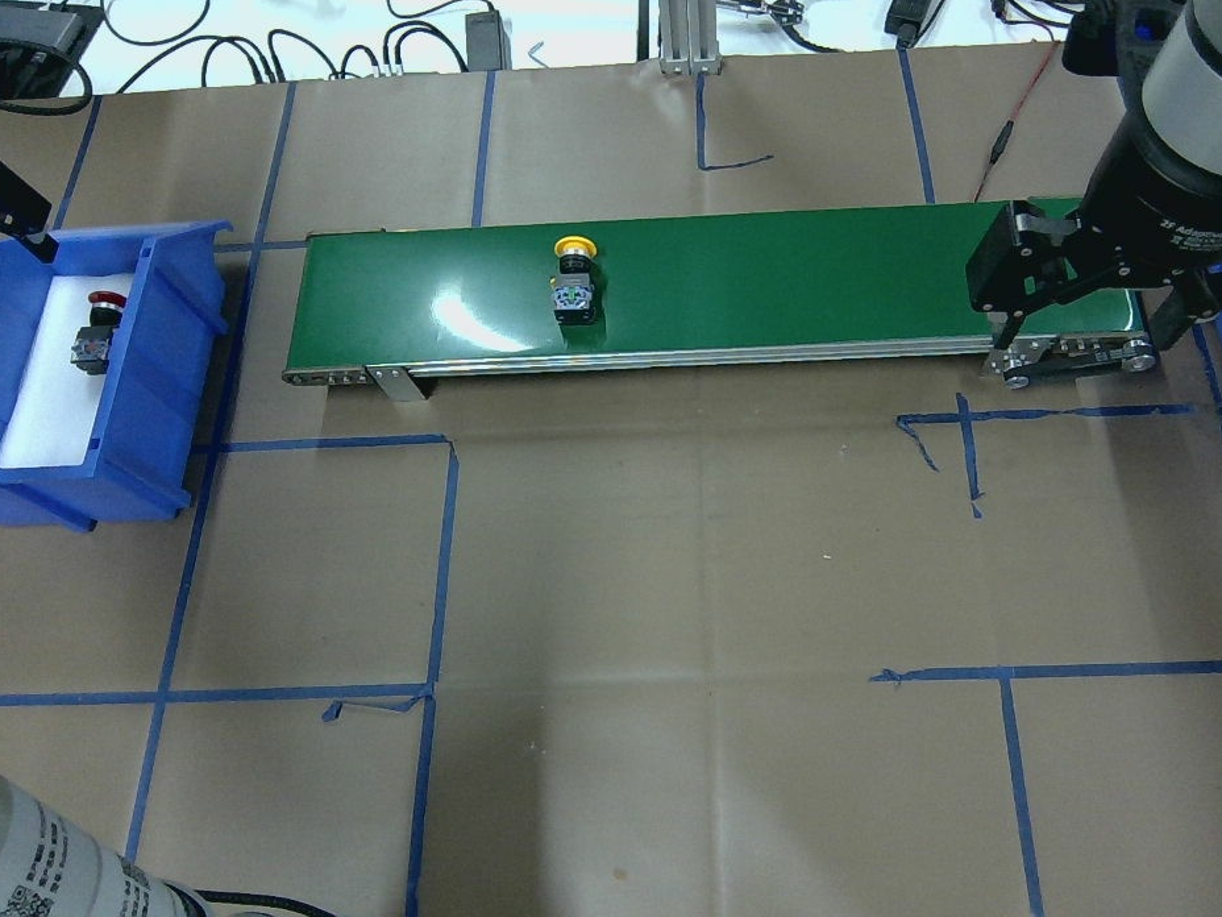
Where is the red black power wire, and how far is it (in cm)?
(1001, 142), 100.3 cm
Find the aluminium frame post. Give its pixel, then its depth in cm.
(688, 0), 97.8 cm
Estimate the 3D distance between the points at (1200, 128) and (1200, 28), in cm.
3.6
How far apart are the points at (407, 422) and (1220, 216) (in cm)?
72.6
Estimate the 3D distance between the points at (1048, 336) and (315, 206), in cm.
78.7
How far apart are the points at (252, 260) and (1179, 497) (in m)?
0.96
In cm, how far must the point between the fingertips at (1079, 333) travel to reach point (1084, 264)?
8.9
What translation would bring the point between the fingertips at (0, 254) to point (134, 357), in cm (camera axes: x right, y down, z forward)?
10.3, 8.6, 1.9
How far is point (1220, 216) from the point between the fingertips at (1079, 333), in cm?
15.9
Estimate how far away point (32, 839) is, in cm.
37.5
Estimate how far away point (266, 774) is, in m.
0.77
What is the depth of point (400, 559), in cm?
84.9
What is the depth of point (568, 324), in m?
0.86
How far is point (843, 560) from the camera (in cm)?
82.7
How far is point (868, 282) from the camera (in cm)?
86.5
